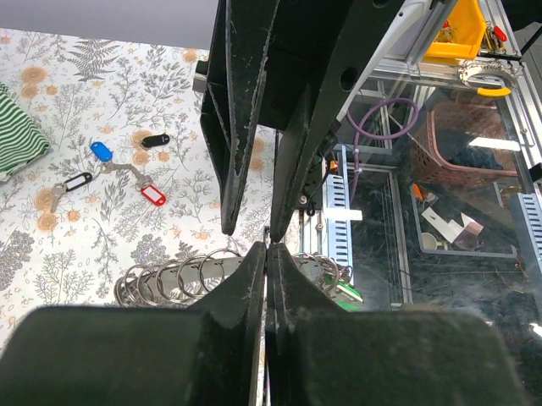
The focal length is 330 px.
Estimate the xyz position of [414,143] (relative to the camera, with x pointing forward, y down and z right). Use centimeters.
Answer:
(65.3, -12.8, 28.2)

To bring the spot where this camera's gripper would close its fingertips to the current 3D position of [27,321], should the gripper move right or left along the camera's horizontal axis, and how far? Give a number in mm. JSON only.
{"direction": "left", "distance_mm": 21}

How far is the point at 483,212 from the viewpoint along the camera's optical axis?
1.971 feet

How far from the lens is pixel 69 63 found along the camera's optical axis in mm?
647

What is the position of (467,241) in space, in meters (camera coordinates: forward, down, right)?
(0.571, 0.060, 0.341)

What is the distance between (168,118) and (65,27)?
1.133 feet

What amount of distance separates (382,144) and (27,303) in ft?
2.114

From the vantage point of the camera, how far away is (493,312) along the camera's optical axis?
52.0 cm

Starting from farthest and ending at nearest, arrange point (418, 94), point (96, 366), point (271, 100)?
point (418, 94) > point (271, 100) > point (96, 366)

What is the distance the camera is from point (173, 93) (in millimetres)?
642

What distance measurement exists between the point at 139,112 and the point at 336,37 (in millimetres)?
567

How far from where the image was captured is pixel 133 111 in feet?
2.014

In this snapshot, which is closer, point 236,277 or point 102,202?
point 236,277

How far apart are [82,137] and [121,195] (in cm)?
14.3

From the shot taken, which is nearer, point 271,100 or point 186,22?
point 271,100

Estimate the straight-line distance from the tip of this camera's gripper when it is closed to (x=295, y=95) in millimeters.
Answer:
86

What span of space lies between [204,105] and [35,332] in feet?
0.554

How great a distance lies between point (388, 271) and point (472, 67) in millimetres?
567

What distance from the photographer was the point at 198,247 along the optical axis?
1.696ft

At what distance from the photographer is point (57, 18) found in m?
0.687

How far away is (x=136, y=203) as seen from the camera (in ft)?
1.764

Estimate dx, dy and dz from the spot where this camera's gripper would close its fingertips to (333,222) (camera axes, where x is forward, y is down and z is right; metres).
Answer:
(0.410, 0.006, 0.105)

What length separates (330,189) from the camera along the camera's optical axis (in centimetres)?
58.7

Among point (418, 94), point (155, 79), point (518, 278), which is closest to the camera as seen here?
point (518, 278)

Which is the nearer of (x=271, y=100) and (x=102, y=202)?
(x=271, y=100)

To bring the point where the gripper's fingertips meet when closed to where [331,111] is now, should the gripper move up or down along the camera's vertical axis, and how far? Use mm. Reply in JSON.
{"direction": "up", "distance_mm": 61}

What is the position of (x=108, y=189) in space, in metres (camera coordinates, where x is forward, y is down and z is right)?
(0.542, -0.029, -0.272)
